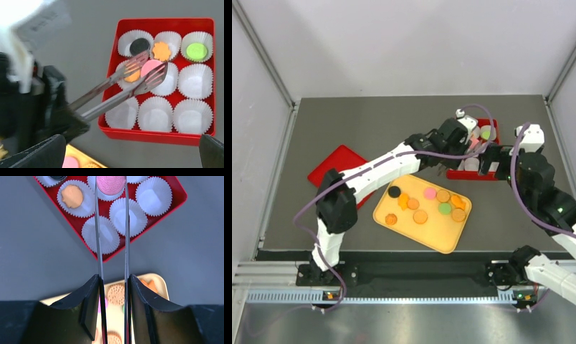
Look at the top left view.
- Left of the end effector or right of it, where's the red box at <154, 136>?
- right
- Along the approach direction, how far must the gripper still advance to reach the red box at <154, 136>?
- It's 0.132 m.
